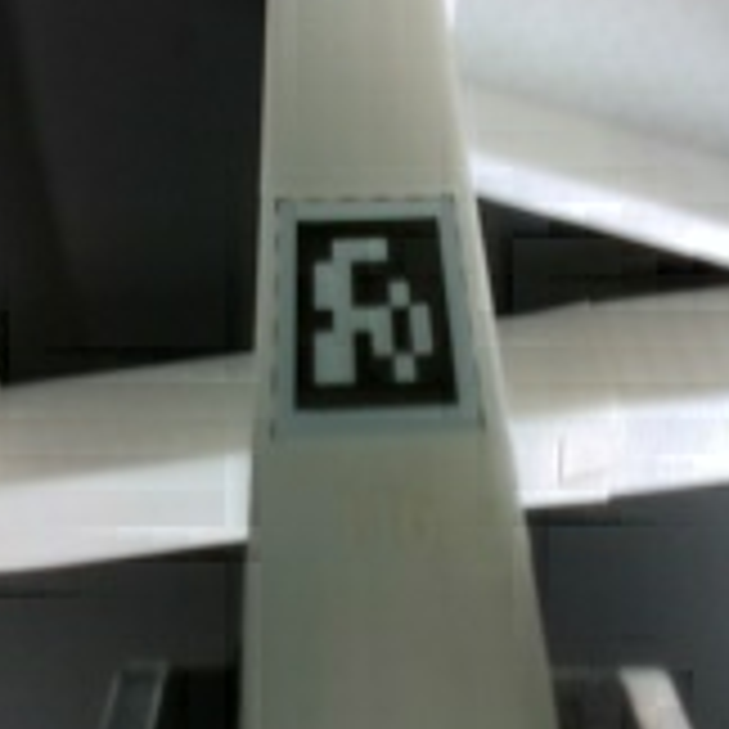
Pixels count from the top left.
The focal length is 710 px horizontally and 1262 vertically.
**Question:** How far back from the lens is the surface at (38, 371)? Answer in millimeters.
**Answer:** Roughly 243 mm.

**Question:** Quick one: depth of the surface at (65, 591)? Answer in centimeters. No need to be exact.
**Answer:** It's roughly 28 cm from the lens.

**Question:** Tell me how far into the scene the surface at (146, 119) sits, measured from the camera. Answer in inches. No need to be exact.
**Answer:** Looks like 8 in.

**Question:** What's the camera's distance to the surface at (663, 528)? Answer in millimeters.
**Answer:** I'd estimate 276 mm.

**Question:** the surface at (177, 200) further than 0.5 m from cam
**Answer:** No.

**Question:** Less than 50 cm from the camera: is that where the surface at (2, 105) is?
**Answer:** Yes.

